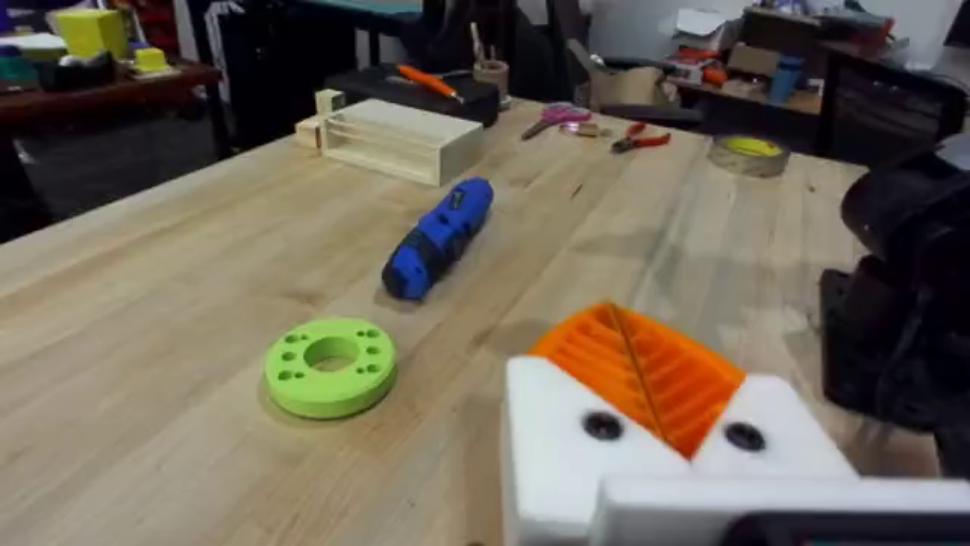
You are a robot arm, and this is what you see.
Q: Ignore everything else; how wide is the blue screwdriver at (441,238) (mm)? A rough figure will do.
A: 53 millimeters
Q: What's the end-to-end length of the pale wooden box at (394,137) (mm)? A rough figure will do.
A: 210 millimeters
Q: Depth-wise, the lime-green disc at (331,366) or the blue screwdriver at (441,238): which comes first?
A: the lime-green disc
